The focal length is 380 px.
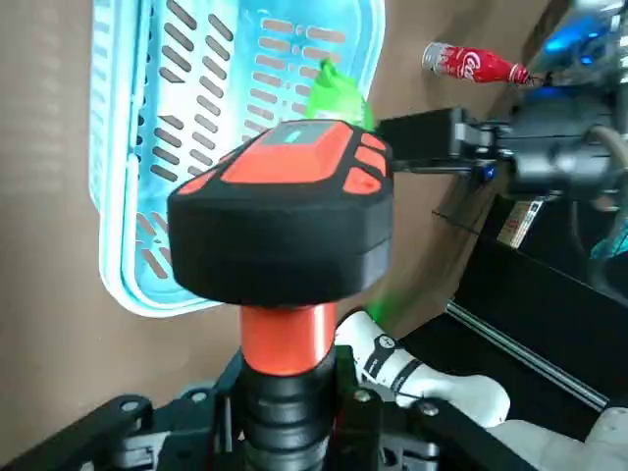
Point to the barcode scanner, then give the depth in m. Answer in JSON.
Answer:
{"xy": [285, 215], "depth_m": 0.082}

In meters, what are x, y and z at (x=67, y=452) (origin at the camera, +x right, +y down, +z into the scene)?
(-0.055, 0.047, 0.084)

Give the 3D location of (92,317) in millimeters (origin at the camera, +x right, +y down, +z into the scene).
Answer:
(-284, 98, 481)

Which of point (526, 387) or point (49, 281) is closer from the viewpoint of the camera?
point (49, 281)

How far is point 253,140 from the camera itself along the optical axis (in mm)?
133

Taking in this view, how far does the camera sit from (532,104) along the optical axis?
26.3 cm

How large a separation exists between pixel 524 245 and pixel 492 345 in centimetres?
51.1

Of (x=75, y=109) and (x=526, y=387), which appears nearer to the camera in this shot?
(x=75, y=109)

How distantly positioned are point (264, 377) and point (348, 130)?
9.2 centimetres

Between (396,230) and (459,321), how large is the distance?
71.9 centimetres

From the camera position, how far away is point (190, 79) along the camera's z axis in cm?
42.7

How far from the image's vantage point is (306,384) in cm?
11.3

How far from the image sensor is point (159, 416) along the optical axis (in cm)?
10.6

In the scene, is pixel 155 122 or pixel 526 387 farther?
pixel 526 387

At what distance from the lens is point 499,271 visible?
52.06 inches

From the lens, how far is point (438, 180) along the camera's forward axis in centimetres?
94.8

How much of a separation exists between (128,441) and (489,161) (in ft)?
0.91

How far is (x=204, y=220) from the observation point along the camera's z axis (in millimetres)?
86
